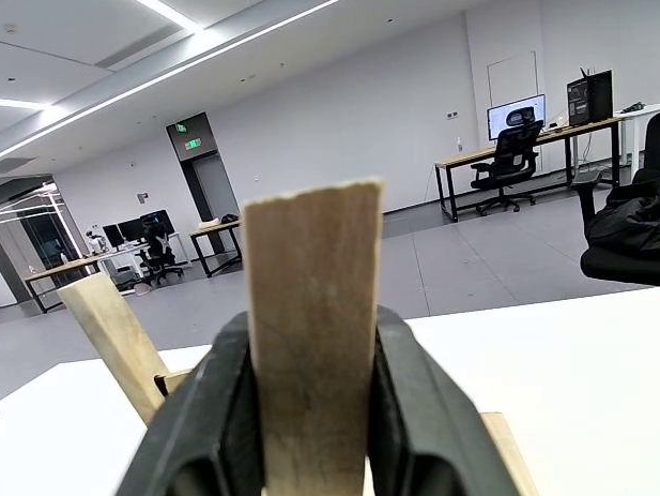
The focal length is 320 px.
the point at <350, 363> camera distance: 64 millimeters
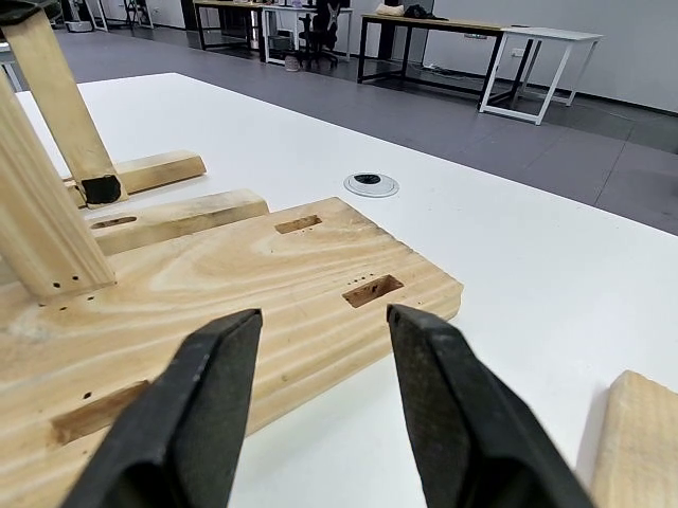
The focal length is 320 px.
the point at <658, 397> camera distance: 147 millimeters
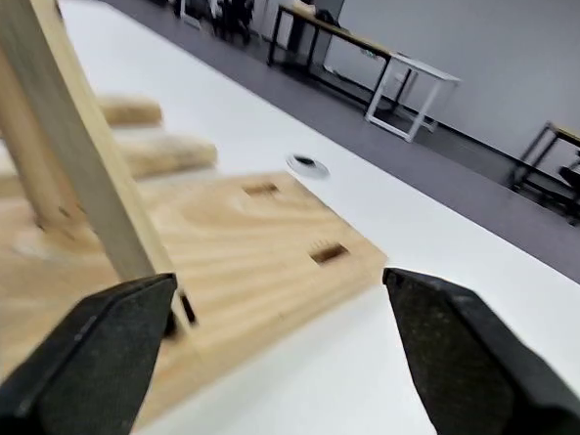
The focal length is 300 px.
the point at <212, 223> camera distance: 215 millimeters
